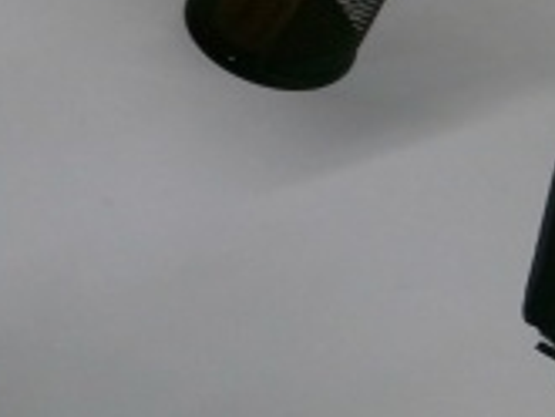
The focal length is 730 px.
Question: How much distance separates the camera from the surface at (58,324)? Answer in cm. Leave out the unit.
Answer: 22.4

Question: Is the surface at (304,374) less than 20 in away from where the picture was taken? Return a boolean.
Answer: true

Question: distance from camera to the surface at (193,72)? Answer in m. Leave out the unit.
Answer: 0.315

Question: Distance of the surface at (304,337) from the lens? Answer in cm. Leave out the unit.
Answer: 25.4

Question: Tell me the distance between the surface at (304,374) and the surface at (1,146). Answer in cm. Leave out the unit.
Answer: 13.4

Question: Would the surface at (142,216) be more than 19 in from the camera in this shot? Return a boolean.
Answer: false

